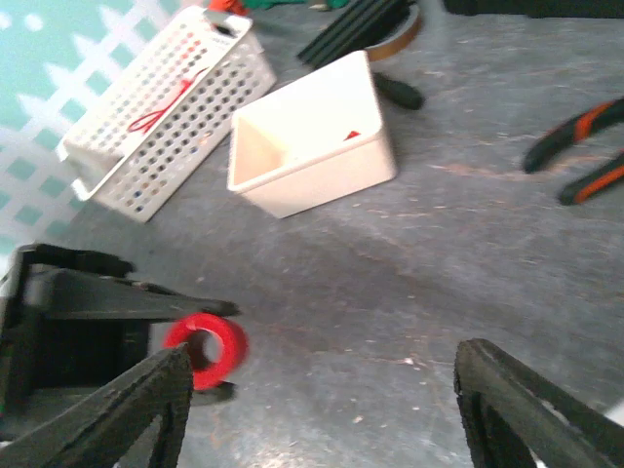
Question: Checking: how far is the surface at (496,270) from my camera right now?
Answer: That's 10.6 in.

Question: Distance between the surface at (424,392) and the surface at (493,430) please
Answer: I'd say 7.5 in.

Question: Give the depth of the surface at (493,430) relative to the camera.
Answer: The depth is 3.2 in.

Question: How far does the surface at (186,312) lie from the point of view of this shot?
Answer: Its depth is about 6.4 in.

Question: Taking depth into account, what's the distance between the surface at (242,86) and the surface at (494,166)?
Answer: Around 12.8 in.

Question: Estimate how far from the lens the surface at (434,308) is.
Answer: Maybe 10.9 in.

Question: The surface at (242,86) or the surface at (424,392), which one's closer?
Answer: Pretty sure it's the surface at (424,392).

